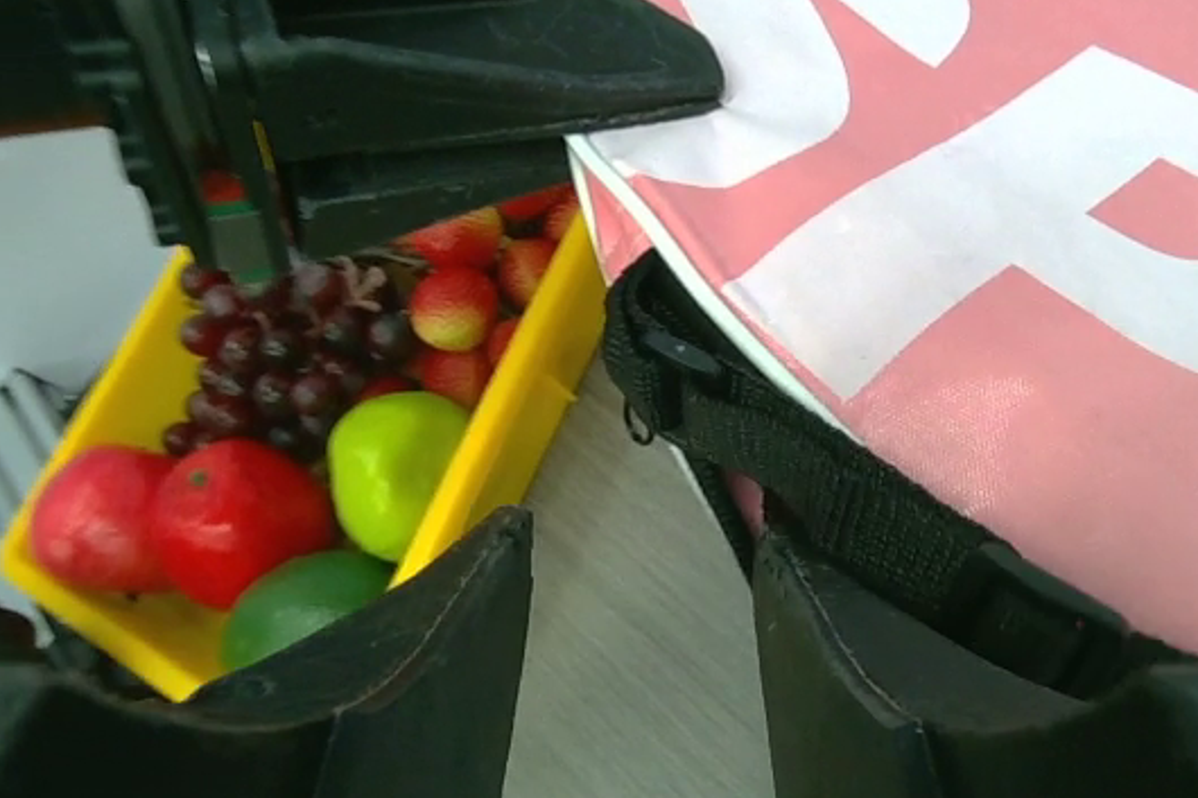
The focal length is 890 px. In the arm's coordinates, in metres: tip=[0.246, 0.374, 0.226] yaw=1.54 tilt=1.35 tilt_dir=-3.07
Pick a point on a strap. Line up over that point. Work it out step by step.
Strap: pixel (688, 385)
Spot straight below the gripper: (865, 713)
Offset right in the picture ≈ 0.015 m, ignoring height (the point only appears left of the landing spot because of the viewpoint)
Offset up in the picture ≈ 0.017 m
Picture right, in the arm's axes = (cos(yaw), sin(yaw)) = (cos(1.54), sin(1.54)) = (0.031, 1.000)
Picture up, in the arm's axes = (-sin(yaw), cos(yaw)) = (-1.000, 0.031)
Move = offset right · picture right + offset up · picture up = 0.015 · (0.031, 1.000) + 0.017 · (-1.000, 0.031) = (-0.017, 0.016) m
Goal = tip + move = (0.246, 0.374) + (-0.017, 0.016) = (0.229, 0.390) m
Length of the move = √((-0.017)² + 0.016²) = 0.023 m
Lined up before the move (within 0.02 m)? 0.023 ≥ 0.02, so no
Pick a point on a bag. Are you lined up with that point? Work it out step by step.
Bag: pixel (1004, 274)
Spot straight below the gripper: (865, 713)
Offset right in the picture ≈ 0.065 m
Offset up in the picture ≈ 0.036 m
Picture right, in the arm's axes = (cos(yaw), sin(yaw)) = (cos(1.54), sin(1.54)) = (0.031, 1.000)
Picture up, in the arm's axes = (-sin(yaw), cos(yaw)) = (-1.000, 0.031)
Move = offset right · picture right + offset up · picture up = 0.065 · (0.031, 1.000) + 0.036 · (-1.000, 0.031) = (-0.034, 0.066) m
Goal = tip + move = (0.246, 0.374) + (-0.034, 0.066) = (0.212, 0.440) m
Length of the move = √((-0.034)² + 0.066²) = 0.074 m
Lined up (within 0.02 m)? 0.074 ≥ 0.02, so no
